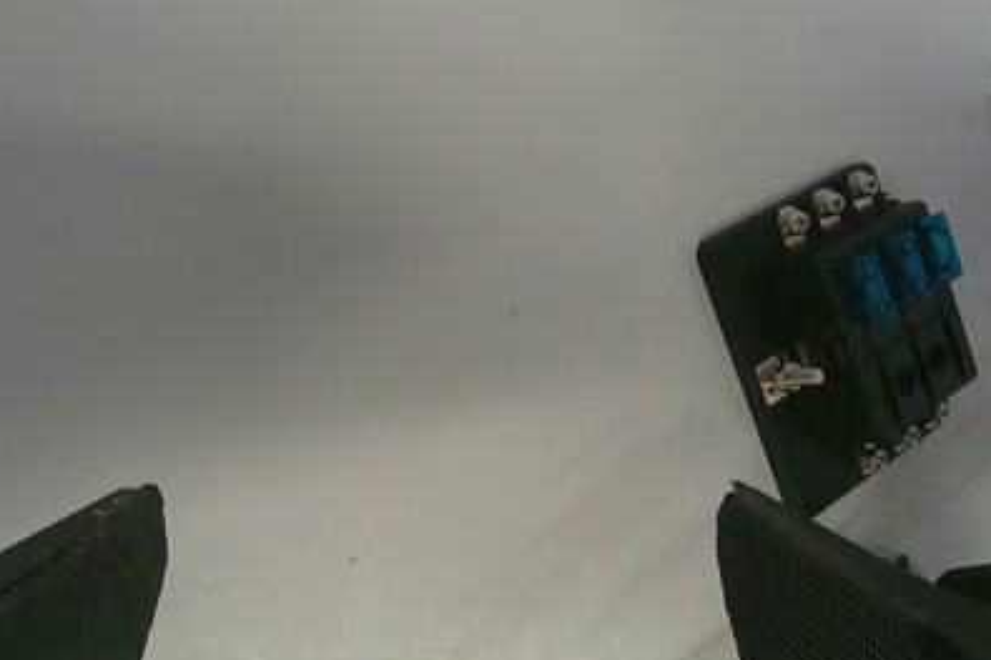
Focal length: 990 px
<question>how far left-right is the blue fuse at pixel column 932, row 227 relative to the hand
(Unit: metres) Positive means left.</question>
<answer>-0.141</answer>
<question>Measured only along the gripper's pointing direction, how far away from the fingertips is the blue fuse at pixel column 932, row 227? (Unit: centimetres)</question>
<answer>12.2</answer>
